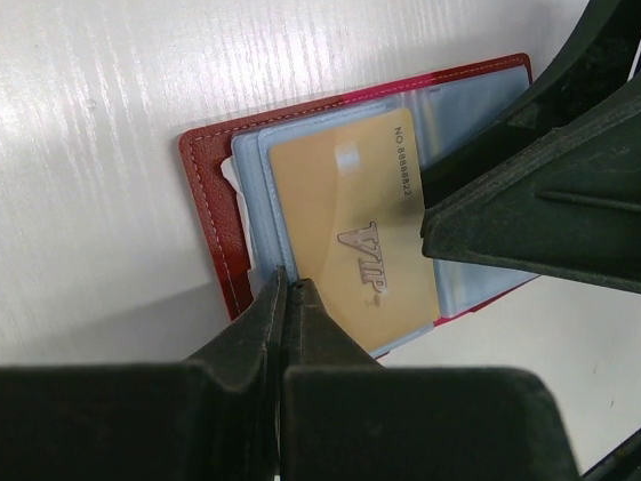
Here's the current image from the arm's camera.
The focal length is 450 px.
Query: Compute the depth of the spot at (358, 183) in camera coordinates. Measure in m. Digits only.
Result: 0.152
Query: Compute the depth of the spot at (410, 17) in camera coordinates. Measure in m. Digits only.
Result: 0.167
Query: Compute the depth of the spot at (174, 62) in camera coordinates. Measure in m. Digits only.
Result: 0.131
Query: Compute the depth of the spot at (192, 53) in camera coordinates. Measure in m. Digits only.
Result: 0.133
